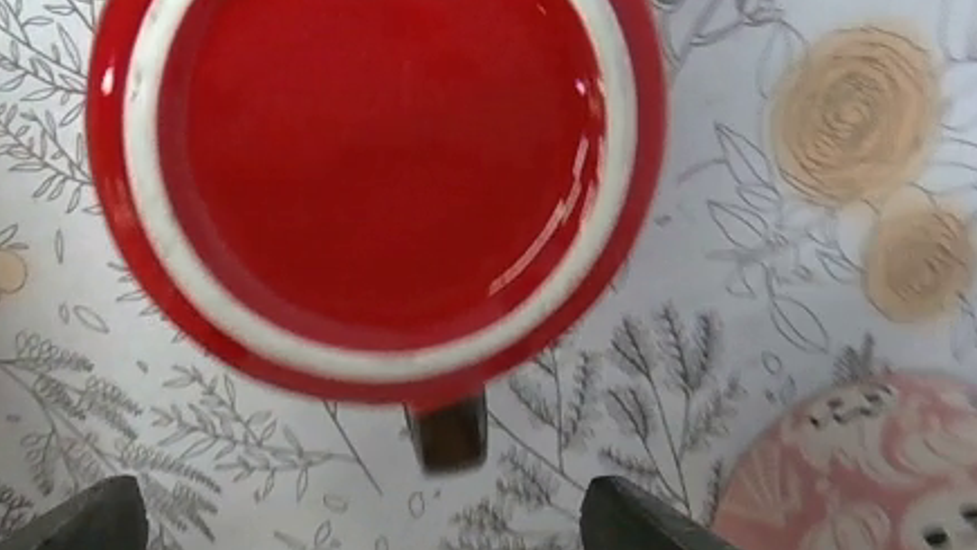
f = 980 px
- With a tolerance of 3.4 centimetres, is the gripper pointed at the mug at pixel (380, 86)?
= no
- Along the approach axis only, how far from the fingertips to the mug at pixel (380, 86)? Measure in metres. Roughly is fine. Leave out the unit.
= 0.03
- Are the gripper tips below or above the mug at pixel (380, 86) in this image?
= below
